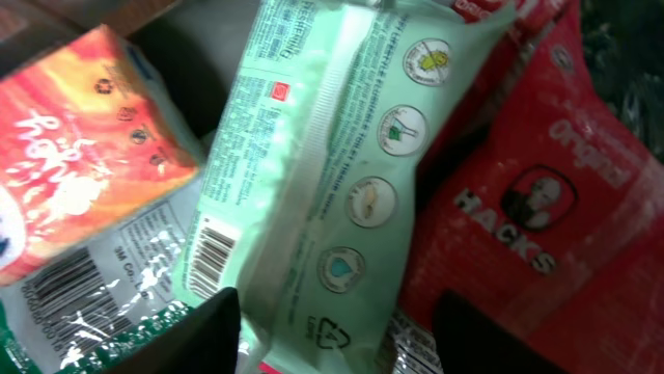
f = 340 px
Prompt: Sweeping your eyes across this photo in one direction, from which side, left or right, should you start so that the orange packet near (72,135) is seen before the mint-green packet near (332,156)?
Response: left

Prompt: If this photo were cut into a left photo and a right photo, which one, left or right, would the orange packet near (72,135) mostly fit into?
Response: left

